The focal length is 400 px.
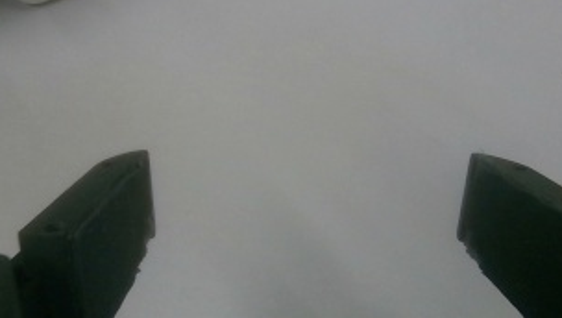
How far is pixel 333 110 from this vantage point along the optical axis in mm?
245

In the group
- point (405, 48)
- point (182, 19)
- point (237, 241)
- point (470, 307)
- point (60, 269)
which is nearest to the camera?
point (60, 269)

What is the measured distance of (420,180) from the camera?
0.21 m

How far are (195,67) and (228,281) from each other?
15.3 cm

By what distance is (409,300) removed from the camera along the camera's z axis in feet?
0.57

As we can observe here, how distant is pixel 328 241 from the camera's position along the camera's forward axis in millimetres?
192

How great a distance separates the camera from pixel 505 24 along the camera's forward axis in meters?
0.29

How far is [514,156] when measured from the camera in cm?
21.8

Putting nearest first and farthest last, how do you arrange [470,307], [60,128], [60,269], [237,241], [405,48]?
1. [60,269]
2. [470,307]
3. [237,241]
4. [60,128]
5. [405,48]

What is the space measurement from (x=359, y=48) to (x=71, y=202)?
0.24m

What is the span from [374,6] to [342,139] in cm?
14.0

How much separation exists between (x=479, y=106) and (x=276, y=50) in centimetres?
13.6

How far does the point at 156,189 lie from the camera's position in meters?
0.21

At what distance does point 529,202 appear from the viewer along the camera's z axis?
7.8cm

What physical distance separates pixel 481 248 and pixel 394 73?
0.19 metres

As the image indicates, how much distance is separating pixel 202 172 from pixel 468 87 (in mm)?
172

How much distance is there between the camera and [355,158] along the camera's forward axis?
222 millimetres

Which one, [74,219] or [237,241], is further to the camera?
[237,241]

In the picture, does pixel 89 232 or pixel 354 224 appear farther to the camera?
pixel 354 224

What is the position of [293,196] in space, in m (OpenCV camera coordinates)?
(0.006, 0.019, 0.208)

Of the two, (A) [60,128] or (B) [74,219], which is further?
(A) [60,128]

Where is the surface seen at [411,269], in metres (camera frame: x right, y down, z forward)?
(0.058, 0.049, 0.182)

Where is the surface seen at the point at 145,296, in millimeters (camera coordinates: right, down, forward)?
(-61, 62, 180)
